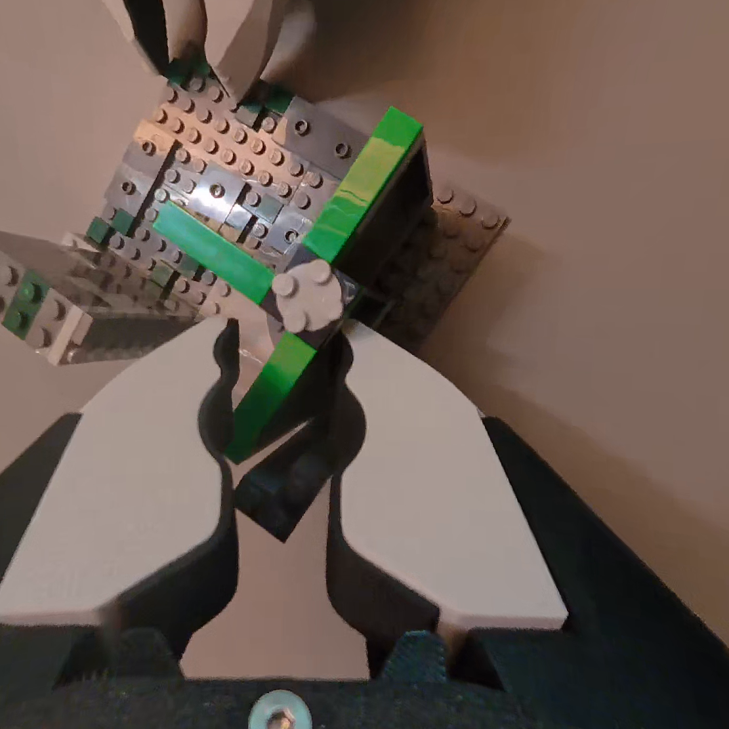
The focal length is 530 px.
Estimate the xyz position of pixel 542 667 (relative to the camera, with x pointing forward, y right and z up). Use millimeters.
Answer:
(62, 19, -33)

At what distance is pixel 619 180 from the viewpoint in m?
0.171

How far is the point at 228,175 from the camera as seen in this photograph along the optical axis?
182 millimetres

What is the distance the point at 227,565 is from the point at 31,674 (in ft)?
0.088

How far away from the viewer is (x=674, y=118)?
168 millimetres

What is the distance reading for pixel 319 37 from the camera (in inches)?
7.07

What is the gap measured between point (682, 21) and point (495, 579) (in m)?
0.173

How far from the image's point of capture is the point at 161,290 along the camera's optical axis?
181 mm

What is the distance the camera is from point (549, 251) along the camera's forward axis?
0.575 ft

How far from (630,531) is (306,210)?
0.145m

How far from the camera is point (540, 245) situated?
0.175 meters

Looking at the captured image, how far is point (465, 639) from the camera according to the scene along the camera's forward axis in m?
0.065

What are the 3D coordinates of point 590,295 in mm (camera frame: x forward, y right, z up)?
(174, 67, 21)

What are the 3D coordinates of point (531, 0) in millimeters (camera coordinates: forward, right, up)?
(170, 49, 112)

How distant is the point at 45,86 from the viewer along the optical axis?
0.195 metres
